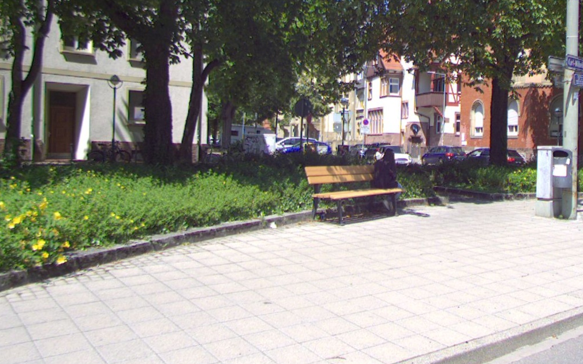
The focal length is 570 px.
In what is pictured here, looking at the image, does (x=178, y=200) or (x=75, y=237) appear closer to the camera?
(x=75, y=237)

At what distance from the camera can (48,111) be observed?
1057 inches

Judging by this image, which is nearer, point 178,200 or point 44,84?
point 178,200

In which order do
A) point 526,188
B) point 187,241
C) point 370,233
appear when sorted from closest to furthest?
point 187,241
point 370,233
point 526,188

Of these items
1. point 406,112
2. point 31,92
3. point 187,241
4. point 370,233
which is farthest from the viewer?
point 406,112

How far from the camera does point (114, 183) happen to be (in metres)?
8.80

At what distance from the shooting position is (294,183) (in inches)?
397

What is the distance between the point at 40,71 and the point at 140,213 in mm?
21630

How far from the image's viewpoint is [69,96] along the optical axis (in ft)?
92.8

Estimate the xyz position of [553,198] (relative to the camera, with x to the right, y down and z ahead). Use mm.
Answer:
(4996, 318, 10517)

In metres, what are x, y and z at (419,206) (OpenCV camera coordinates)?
(2.47, 0.46, 10.84)

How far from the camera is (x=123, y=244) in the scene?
627 cm

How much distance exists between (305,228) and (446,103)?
158 ft

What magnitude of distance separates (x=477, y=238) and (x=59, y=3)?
768cm

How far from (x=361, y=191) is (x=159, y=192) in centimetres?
305

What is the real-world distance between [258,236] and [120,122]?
2237 centimetres

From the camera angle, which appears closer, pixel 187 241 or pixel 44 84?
pixel 187 241

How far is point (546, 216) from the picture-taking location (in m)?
10.4

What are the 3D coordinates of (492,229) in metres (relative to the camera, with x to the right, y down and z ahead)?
(3.14, 0.71, 8.69)

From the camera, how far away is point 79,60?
26858 mm

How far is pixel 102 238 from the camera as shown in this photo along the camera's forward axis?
20.4ft

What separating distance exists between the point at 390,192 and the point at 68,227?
542 cm

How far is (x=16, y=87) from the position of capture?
70.9ft
